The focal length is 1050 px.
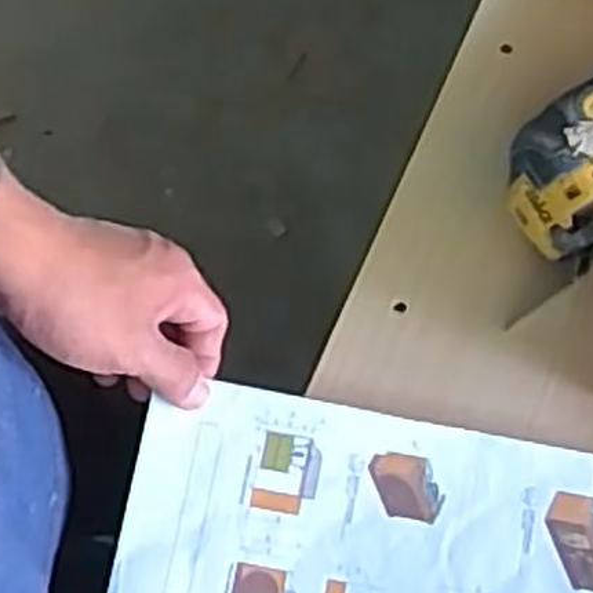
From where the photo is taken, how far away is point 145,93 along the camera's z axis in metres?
1.535

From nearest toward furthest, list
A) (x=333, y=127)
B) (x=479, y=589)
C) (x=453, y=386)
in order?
(x=479, y=589)
(x=453, y=386)
(x=333, y=127)

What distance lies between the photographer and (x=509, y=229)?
0.627 m

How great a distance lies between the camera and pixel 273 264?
143.7 centimetres

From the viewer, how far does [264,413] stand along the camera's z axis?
55.6 centimetres

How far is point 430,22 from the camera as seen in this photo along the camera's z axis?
1.502 metres

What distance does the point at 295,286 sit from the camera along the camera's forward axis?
4.694 feet

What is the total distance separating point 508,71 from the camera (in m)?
0.668

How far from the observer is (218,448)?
1.816 feet

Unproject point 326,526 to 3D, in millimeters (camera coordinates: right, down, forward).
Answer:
(16, 119, 547)

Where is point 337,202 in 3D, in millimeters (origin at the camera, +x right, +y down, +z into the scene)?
(55, -126, 1407)

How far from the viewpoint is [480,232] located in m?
0.632

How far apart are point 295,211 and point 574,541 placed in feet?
3.050

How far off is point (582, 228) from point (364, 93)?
939mm

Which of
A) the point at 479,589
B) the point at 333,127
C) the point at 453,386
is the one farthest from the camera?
the point at 333,127

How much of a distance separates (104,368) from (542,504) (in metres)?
0.236

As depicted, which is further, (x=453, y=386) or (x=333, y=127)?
(x=333, y=127)

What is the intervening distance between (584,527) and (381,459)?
0.367 feet

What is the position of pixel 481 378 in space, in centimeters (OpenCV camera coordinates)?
(10.5, 4.7, 59.1)

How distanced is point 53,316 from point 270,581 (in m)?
0.179

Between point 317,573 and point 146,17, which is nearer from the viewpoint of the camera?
point 317,573

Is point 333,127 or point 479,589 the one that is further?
point 333,127

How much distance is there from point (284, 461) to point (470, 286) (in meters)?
0.155
